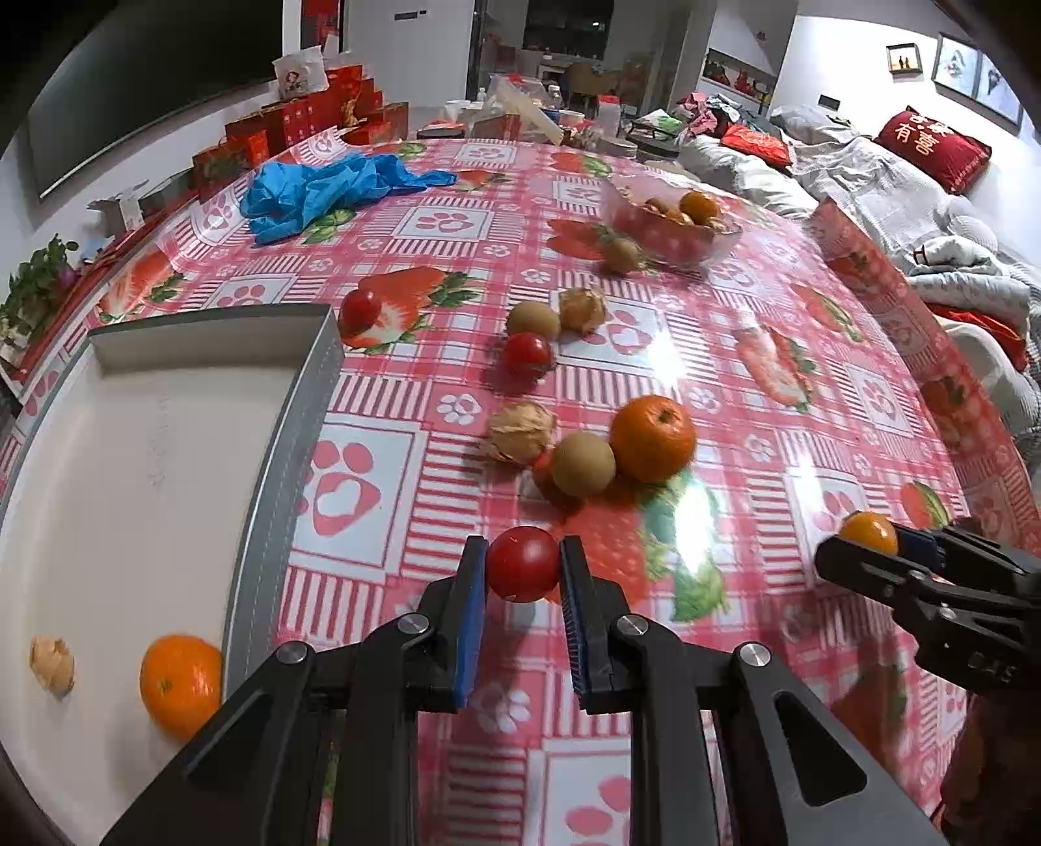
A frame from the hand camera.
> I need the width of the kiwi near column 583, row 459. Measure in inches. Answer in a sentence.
The breadth of the kiwi near column 583, row 459 is about 1.0 in.
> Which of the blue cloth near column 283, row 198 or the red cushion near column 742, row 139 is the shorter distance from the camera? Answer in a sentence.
The nearer to the camera, of the blue cloth near column 283, row 198 and the red cushion near column 742, row 139, is the blue cloth.
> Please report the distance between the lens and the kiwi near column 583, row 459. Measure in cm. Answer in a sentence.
Along the camera's viewing axis, the kiwi near column 583, row 459 is 14.8 cm out.
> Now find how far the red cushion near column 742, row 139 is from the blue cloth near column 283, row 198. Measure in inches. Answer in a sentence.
The straight-line distance between the blue cloth near column 283, row 198 and the red cushion near column 742, row 139 is 95.3 in.
